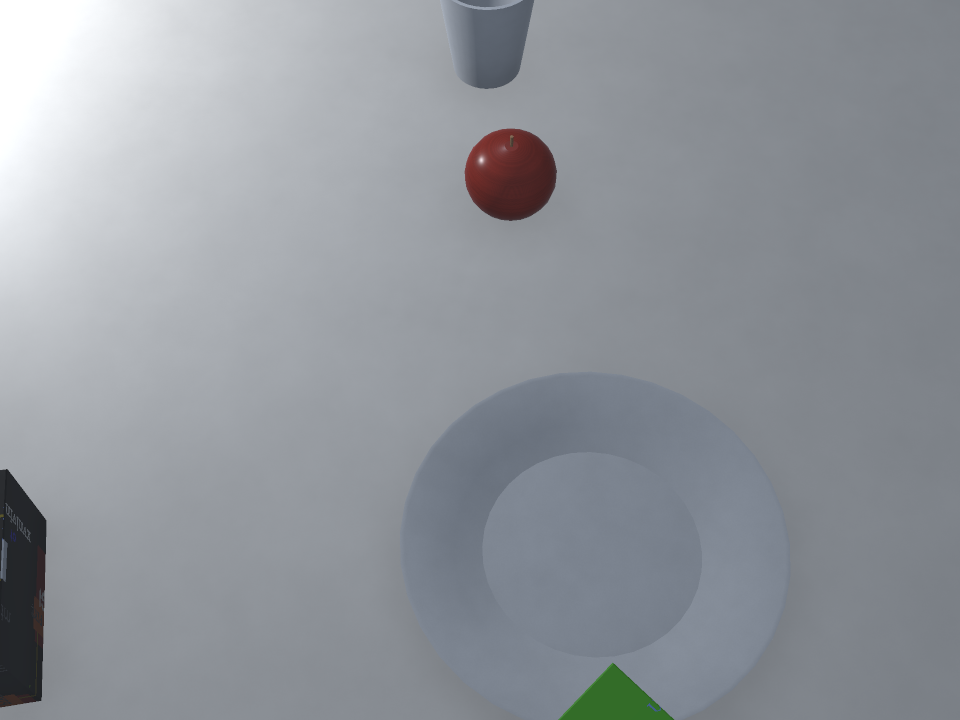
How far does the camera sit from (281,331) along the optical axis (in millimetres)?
877

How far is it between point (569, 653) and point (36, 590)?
34.1cm

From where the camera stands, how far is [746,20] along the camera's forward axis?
105.0 cm

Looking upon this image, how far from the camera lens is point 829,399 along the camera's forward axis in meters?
0.845

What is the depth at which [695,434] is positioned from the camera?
811 millimetres

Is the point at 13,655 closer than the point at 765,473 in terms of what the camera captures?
Yes

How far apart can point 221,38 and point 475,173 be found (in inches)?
11.97

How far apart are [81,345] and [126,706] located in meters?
0.275

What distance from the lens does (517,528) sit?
78.9cm

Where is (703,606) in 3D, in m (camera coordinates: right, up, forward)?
(0.143, -0.158, 0.757)

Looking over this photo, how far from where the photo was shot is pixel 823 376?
33.68 inches

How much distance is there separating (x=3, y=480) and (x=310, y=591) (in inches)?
7.97

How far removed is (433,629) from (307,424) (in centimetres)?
18.4

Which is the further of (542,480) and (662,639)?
(542,480)

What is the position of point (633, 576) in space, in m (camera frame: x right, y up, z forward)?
(0.100, -0.141, 0.771)

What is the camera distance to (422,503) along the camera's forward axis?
2.562 ft

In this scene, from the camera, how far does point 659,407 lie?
2.692ft

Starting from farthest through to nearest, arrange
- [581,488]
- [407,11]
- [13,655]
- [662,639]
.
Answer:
1. [407,11]
2. [581,488]
3. [662,639]
4. [13,655]

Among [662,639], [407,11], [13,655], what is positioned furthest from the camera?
[407,11]

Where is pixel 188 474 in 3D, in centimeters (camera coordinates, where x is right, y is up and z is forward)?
(-20.1, -7.9, 81.5)

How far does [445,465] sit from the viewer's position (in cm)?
79.7

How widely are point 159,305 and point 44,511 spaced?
0.582 ft
